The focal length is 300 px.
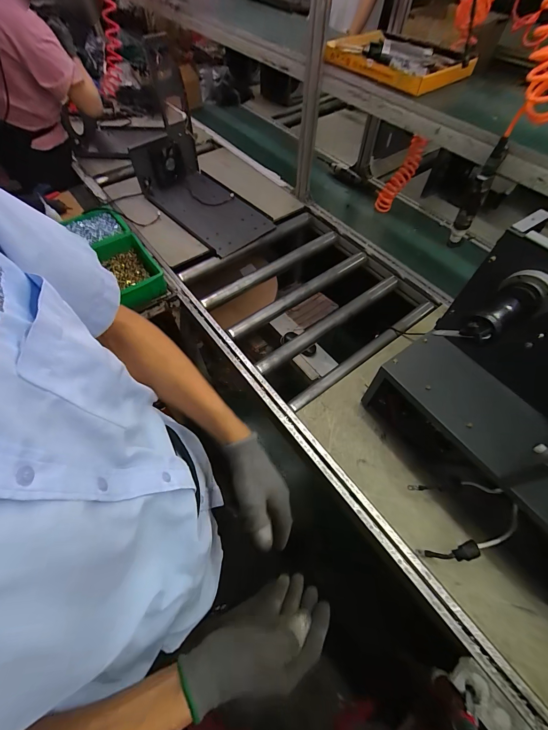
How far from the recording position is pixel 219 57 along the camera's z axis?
1841 mm

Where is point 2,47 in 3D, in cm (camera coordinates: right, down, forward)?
(-82.7, -96.9, 92.4)

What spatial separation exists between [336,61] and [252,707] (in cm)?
209.0

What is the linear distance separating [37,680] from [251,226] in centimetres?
117.9

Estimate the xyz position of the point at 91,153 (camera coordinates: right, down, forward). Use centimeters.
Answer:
(-79.1, -91.6, 131.4)

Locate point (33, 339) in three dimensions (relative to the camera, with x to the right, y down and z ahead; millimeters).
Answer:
(-165, -18, 207)

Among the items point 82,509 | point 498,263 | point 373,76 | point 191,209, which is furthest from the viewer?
point 191,209

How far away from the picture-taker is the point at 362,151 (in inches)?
49.55

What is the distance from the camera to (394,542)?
0.610 metres

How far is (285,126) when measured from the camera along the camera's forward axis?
158.6 cm

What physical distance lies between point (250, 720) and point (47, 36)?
2285 mm

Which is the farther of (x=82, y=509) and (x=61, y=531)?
(x=82, y=509)

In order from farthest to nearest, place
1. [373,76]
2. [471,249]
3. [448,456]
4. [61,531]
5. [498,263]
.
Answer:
[471,249]
[373,76]
[448,456]
[498,263]
[61,531]

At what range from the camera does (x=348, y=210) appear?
121.0cm

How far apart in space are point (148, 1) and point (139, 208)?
37.11 inches

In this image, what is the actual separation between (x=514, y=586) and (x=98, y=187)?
1.734 meters

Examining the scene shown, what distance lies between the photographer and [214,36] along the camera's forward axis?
113.6cm

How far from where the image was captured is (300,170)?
1159mm

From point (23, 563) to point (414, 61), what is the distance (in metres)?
1.227

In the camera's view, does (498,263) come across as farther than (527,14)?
No

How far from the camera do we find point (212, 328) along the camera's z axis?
87.8 centimetres

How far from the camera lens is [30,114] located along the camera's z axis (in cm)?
108.1

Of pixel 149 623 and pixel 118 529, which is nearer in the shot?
pixel 118 529
